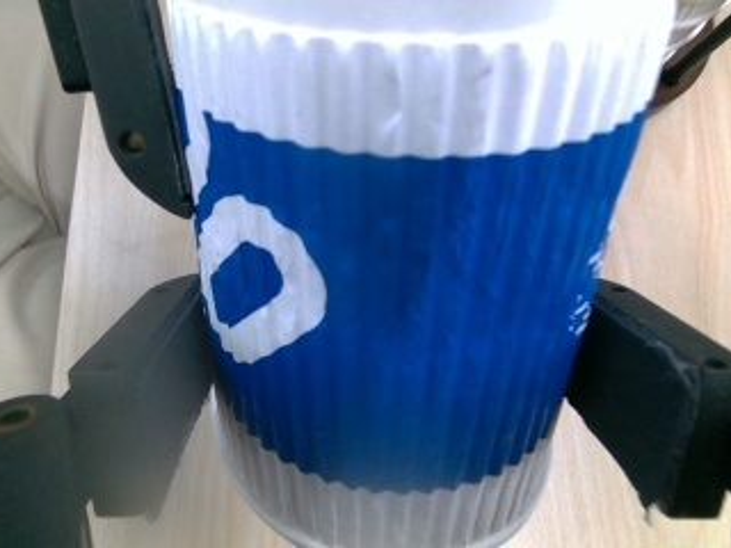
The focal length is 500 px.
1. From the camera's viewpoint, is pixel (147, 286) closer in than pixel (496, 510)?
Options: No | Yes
No
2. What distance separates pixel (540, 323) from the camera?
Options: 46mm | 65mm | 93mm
65mm
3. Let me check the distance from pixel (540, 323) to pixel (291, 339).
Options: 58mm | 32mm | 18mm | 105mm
32mm
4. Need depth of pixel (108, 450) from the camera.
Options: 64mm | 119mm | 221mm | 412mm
64mm
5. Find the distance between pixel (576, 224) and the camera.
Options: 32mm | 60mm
60mm
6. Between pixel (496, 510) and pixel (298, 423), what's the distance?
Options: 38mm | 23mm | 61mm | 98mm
38mm
